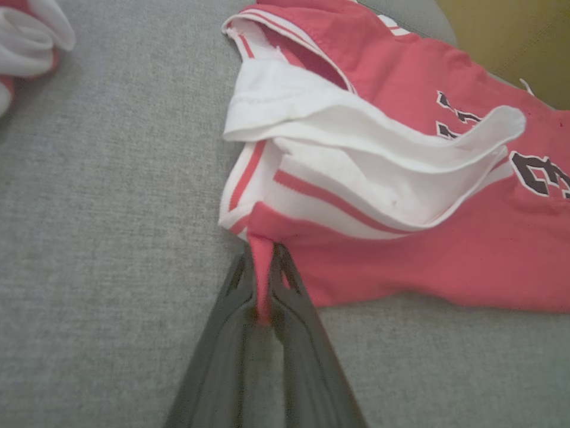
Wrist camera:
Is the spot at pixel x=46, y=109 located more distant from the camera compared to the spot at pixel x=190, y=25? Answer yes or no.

no

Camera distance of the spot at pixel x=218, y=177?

11.7 cm

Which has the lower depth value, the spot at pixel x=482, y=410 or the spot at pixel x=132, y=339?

the spot at pixel x=132, y=339

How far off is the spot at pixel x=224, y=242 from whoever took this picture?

10.6 cm

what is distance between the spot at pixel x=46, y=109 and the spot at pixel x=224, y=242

8.5 cm

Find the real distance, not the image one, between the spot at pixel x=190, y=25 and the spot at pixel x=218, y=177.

10.8 cm

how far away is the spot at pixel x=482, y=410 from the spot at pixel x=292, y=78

15.8 cm

